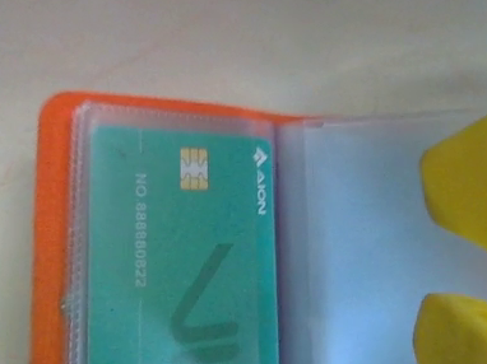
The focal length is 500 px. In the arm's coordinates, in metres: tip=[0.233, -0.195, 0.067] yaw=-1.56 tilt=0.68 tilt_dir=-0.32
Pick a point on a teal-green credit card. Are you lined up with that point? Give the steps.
Teal-green credit card: at (180, 302)
Going straight down, the gripper lands at: (158, 302)
Gap right in the picture ≈ 0.006 m
Gap up in the picture ≈ 0.000 m
Picture right, in the arm's axes = (cos(yaw), sin(yaw)) = (cos(-1.56), sin(-1.56)) = (0.011, -1.000)
Picture up, in the arm's axes = (-sin(yaw), cos(yaw)) = (1.000, 0.011)
Move = gap right × picture right + gap up × picture up = 0.006 × (0.011, -1.000) + 0.000 × (1.000, 0.011) = (0.000, -0.006) m
Target = tip + move = (0.233, -0.195) + (0.000, -0.006) = (0.233, -0.201) m
Distance to move = √(0.000² + (-0.006)²) = 0.006 m
Lined up (within 0.02 m)? 0.006 < 0.02, so yes
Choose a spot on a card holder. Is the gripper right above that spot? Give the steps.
Card holder: at (55, 251)
Going straight down, the gripper lands at: (158, 302)
Gap right in the picture ≈ -0.024 m
Gap up in the picture ≈ 0.012 m
Picture right, in the arm's axes = (cos(yaw), sin(yaw)) = (cos(-1.56), sin(-1.56)) = (0.011, -1.000)
Picture up, in the arm's axes = (-sin(yaw), cos(yaw)) = (1.000, 0.011)
Move = gap right × picture right + gap up × picture up = -0.024 × (0.011, -1.000) + 0.012 × (1.000, 0.011) = (0.012, 0.024) m
Target = tip + move = (0.233, -0.195) + (0.012, 0.024) = (0.245, -0.171) m
Distance to move = √(0.012² + 0.024²) = 0.027 m
Lined up (within 0.02 m)? 0.027 ≥ 0.02, so no
